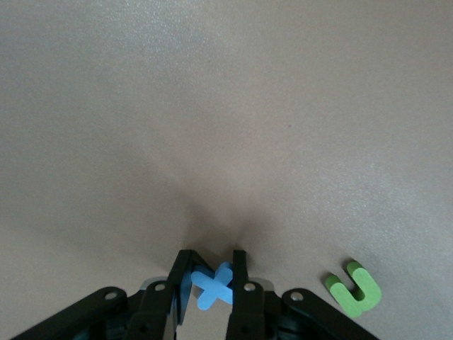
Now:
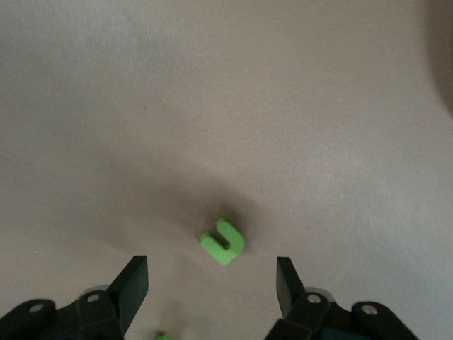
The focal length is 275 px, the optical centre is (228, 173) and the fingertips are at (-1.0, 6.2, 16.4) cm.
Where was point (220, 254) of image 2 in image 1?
[350, 304]
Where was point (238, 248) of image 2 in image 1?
[373, 300]
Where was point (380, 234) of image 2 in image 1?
out of view
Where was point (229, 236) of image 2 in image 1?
[366, 286]
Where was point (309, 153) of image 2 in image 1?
out of view
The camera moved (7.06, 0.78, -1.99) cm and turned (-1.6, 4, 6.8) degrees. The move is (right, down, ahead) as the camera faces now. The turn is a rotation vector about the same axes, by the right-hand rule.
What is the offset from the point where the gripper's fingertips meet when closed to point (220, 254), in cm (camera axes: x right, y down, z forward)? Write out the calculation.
In image 1: (350, 304)
Lens distortion: small
Without the rotation = (350, 304) rotated by (1.6, -4, -6.8) degrees = (340, 278)
Disparity in x = 340 - 220 = 120 px
Pixels from centre = 340 - 228 = 112 px
Depth = (focal length * move right - pixels from centre * move ahead) / disparity = (275 * 7.06 - 112 * (-1.99)) / 120 = (1941.5 - (-222.88)) / 120 = 2164.38 / 120 = 18.0 cm
Right of the camera = (x - centre x) * depth / focal length = (220 - 228) * 18.0 / 275 = -0.5 cm
Down from the camera = (y - centre y) * depth / focal length = (254 - 173) * 18.0 / 275 = 5.3 cm
From the fingertips = (right, down, depth) - fingertips = (-0.5, 5.3, 18.0) - (-1.0, 6.2, 16.4) = (0.5, -0.9, 1.6) cm
Between the fingers? no
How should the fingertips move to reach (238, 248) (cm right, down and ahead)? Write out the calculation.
In image 1: (373, 300)
Lens distortion: small
Without the rotation = (373, 300) rotated by (1.6, -4, -6.8) degrees = (361, 271)
Disparity in x = 361 - 238 = 123 px
Pixels from centre = 361 - 228 = 133 px
Depth = (focal length * move right - pixels from centre * move ahead) / disparity = (275 * 7.06 - 133 * (-1.99)) / 123 = (1941.5 - (-264.67)) / 123 = 2206.17 / 123 = 17.9 cm
Right of the camera = (x - centre x) * depth / focal length = (238 - 228) * 17.9 / 275 = 0.7 cm
Down from the camera = (y - centre y) * depth / focal length = (248 - 173) * 17.9 / 275 = 4.9 cm
From the fingertips = (right, down, depth) - fingertips = (0.7, 4.9, 17.9) - (-1.0, 6.2, 16.4) = (1.7, -1.3, 1.5) cm
Between the fingers? no
